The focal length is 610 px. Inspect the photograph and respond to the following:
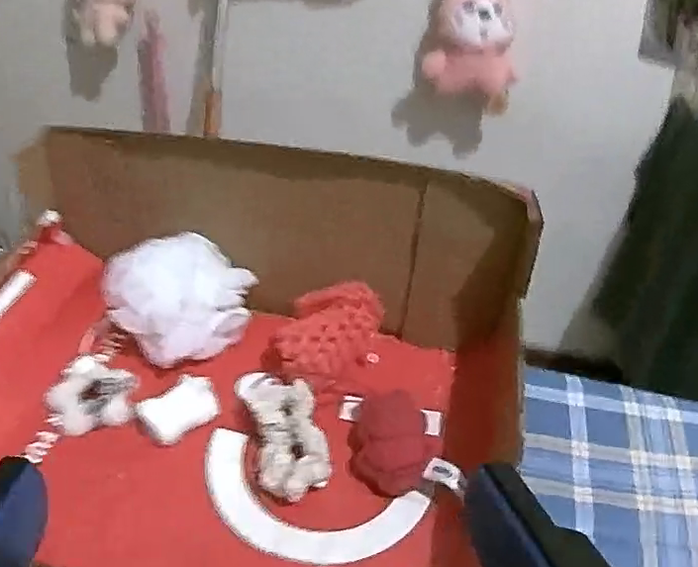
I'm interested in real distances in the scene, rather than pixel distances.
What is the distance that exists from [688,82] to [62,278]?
1.17 metres

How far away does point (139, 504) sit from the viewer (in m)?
0.32

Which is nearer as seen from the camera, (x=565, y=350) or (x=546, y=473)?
(x=546, y=473)

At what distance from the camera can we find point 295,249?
1.403ft

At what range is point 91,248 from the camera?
0.46m

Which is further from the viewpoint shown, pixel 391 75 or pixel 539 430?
pixel 391 75

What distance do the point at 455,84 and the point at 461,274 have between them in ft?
2.51

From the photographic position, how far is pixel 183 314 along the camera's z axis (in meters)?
0.39

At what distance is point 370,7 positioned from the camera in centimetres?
110.8

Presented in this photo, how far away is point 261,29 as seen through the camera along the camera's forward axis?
1.17 m

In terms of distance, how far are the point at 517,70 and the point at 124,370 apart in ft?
3.30

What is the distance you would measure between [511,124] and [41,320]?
1.03 m

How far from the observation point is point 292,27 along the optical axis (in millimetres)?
1153

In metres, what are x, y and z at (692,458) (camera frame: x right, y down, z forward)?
(0.253, 0.121, 0.380)

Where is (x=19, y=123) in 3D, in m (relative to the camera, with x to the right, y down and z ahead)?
(-0.839, -0.428, 1.381)

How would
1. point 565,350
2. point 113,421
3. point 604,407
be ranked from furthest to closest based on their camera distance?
point 565,350
point 604,407
point 113,421

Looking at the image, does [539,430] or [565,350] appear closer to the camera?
[539,430]

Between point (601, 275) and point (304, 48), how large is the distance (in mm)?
824

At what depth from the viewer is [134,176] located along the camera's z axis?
0.42m

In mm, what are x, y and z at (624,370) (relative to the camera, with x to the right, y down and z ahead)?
(580, 174, 1178)

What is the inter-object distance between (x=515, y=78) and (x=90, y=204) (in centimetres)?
91.1

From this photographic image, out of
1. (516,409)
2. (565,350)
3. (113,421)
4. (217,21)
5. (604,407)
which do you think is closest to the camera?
(516,409)

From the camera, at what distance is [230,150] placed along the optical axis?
39.5cm
